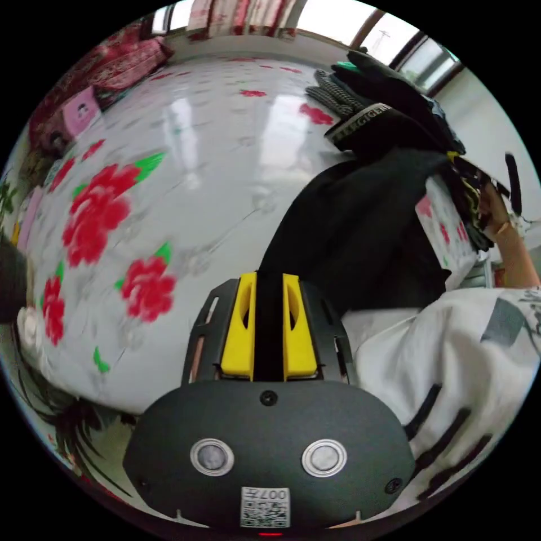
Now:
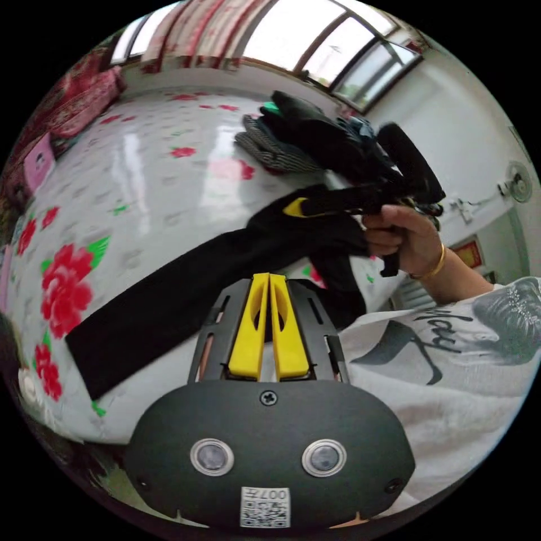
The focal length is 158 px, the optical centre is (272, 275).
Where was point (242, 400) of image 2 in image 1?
on the gripper
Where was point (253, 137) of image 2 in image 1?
[328, 89]
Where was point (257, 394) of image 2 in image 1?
on the gripper
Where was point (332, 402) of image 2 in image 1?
on the gripper
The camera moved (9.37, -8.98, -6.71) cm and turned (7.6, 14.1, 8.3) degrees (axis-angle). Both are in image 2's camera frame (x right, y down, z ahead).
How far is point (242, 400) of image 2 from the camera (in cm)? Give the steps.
In image 1: it moves with the camera, so can't triangulate
Depth ≈ 4.5 cm
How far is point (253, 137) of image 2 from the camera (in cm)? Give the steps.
In image 1: (328, 89)
Lens distortion: too large to triangulate
Depth ≈ 46.6 cm
